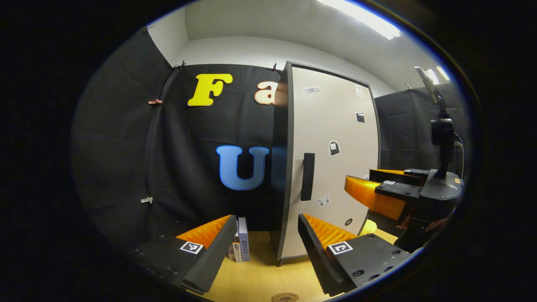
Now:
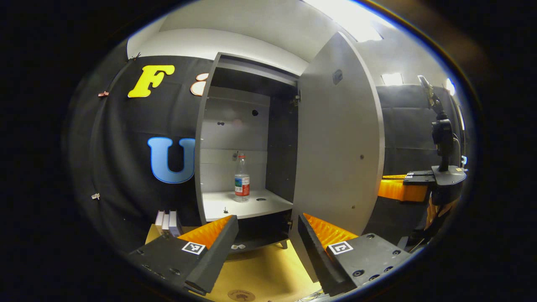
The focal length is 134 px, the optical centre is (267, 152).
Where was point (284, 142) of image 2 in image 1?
hidden
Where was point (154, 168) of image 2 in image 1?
[222, 175]
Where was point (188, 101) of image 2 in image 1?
[254, 109]
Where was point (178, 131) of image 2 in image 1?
[248, 139]
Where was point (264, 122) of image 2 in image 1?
hidden
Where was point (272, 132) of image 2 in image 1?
hidden
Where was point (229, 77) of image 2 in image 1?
hidden
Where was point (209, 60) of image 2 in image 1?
[266, 68]
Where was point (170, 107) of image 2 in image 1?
[236, 116]
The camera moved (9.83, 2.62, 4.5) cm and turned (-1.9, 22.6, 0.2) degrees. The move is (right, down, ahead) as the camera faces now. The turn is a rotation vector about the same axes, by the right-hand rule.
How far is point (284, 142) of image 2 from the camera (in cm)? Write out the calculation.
Same point in image 1: hidden, so can't triangulate
Depth by eye: about 57.6 cm
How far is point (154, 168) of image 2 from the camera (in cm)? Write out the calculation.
Same point in image 1: (222, 175)
Lens distortion: too large to triangulate
Depth by eye: about 55.9 cm
